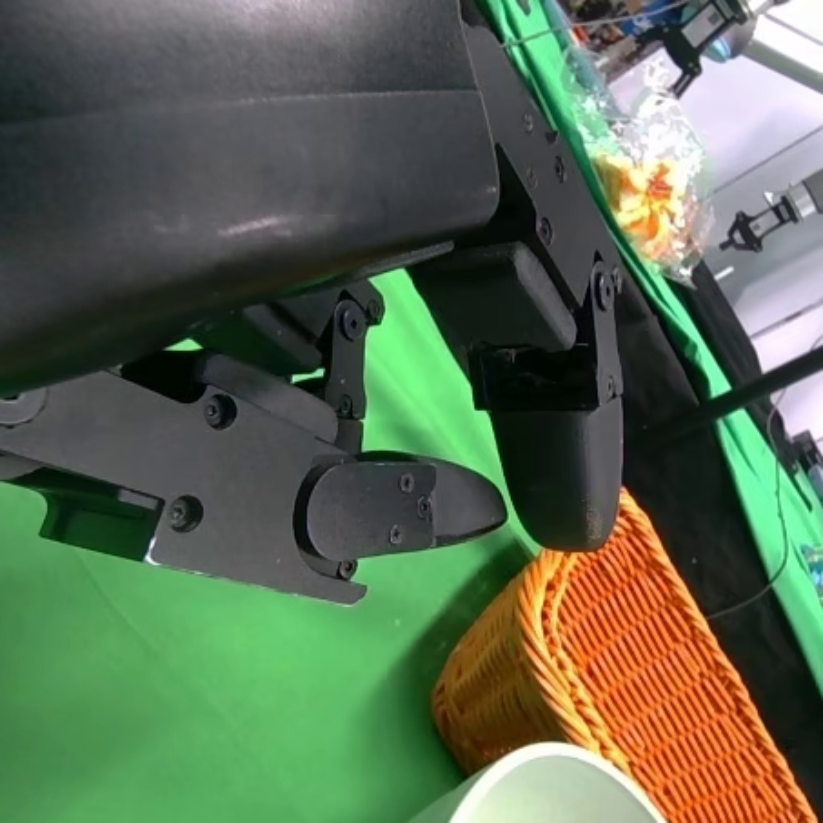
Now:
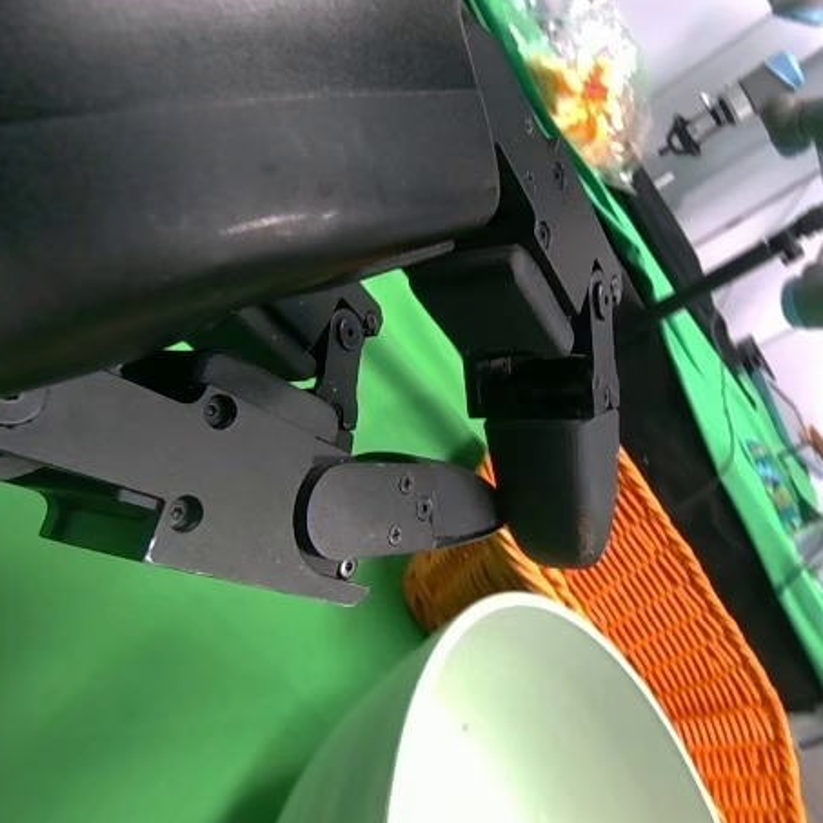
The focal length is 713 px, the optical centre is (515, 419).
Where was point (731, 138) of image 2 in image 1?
[793, 235]
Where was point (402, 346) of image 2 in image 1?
[450, 440]
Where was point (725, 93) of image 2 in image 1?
[789, 192]
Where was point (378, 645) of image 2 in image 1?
[400, 773]
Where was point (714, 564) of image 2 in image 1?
[761, 677]
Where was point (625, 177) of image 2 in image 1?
[685, 271]
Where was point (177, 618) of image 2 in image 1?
[192, 735]
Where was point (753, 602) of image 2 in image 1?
[801, 722]
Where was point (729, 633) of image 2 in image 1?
[778, 770]
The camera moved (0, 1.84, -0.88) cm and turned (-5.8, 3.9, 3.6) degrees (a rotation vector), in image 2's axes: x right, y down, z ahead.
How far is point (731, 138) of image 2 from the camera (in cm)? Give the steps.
Same point in image 1: (793, 235)
Lens distortion: small
With the camera's turn undone = (793, 235) rotated by (5.8, -3.9, -3.6) degrees = (732, 145)
Parallax in y = 145 − 138 = 7 px, too small to triangulate
Estimated depth ≈ 134.8 cm
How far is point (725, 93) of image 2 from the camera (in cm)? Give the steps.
Same point in image 1: (789, 192)
Lens distortion: small
With the camera's turn undone = (789, 192) rotated by (5.8, -3.9, -3.6) degrees = (727, 100)
Parallax in y = 100 − 93 = 7 px, too small to triangulate
Estimated depth ≈ 119.0 cm
